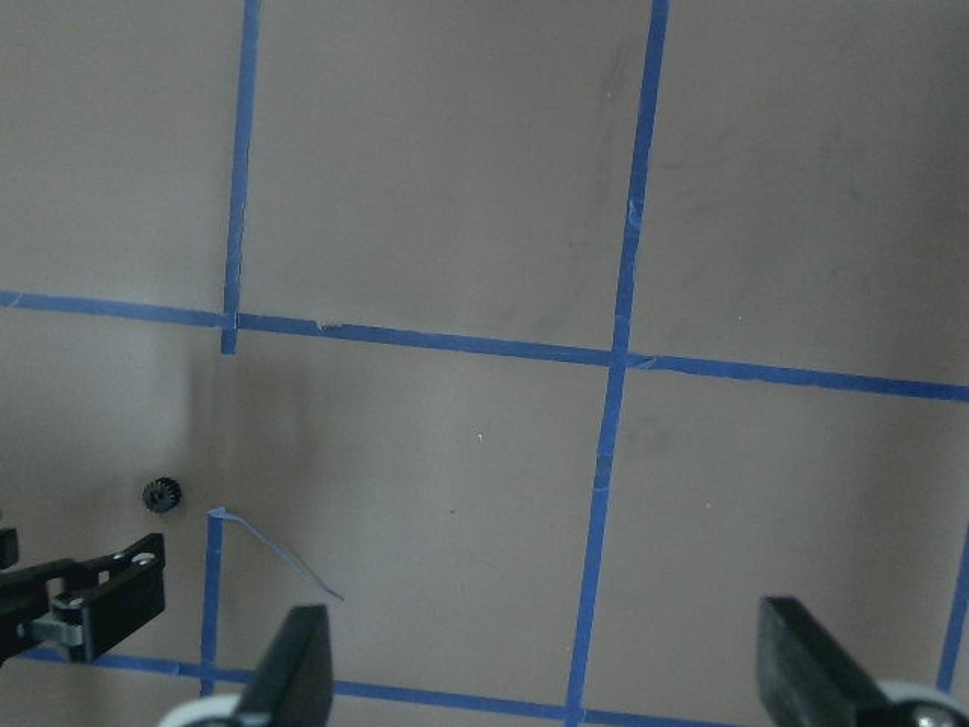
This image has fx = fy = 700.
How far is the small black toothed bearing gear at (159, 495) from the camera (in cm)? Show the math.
Physical size ≈ 2.4 cm
Edge pixels: (145, 503), (179, 486)
Apparent size = √((179 - 145)² + (503 - 486)²) = 38 px
Depth = focal length · physical size / apparent size = 700 · 2.4 / 38 = 44.2 cm
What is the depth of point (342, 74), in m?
0.425
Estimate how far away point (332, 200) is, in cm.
43.5
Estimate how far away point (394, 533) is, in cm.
45.8
